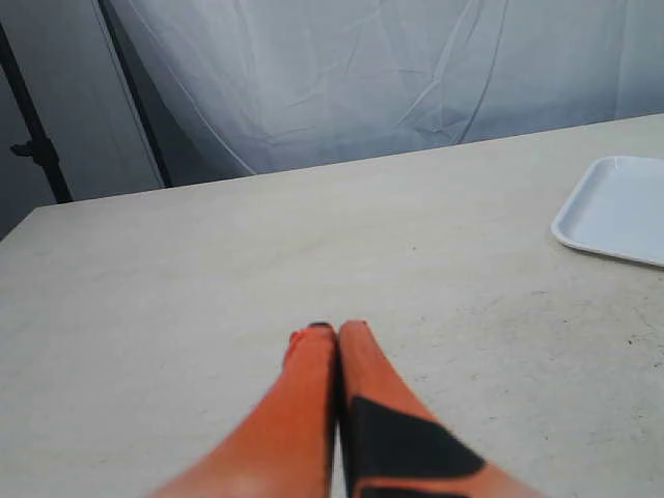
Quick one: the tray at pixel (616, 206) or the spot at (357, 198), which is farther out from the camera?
spot at (357, 198)
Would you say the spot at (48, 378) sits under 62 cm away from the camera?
yep
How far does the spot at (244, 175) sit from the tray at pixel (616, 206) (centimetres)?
51.2
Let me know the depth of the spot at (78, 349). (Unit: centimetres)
44.6
